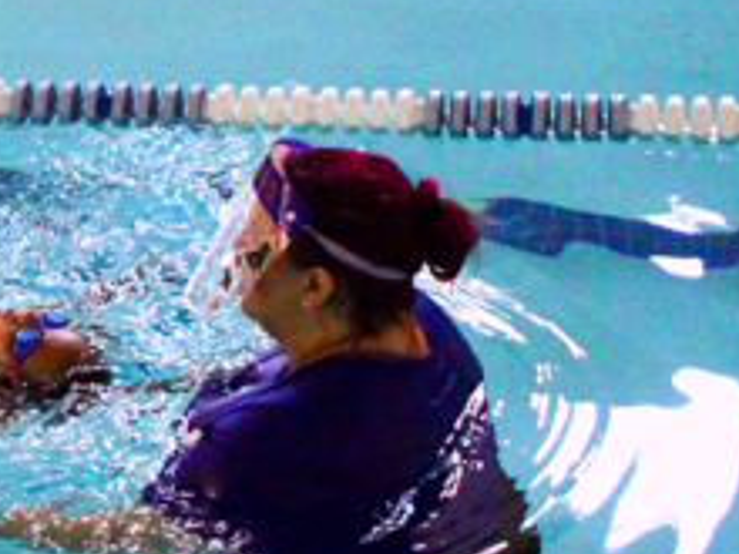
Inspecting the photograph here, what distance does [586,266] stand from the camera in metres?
3.92

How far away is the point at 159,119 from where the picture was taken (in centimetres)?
443

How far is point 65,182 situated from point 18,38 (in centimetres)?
86

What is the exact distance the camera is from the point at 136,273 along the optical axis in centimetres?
366

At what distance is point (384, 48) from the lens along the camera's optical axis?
194 inches

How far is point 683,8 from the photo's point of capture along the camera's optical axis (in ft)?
17.1

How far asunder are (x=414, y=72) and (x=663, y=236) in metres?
0.90

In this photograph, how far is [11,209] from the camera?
3986mm

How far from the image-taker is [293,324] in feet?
7.95

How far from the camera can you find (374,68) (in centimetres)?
480

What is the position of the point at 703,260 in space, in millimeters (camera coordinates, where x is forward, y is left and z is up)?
(3982, -534, 25)

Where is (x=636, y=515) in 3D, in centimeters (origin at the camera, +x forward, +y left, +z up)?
(310, -34, -31)

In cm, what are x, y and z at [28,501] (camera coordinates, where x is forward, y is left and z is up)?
(294, 43, -29)

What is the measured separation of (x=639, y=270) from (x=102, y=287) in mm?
898

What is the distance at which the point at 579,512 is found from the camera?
308 cm
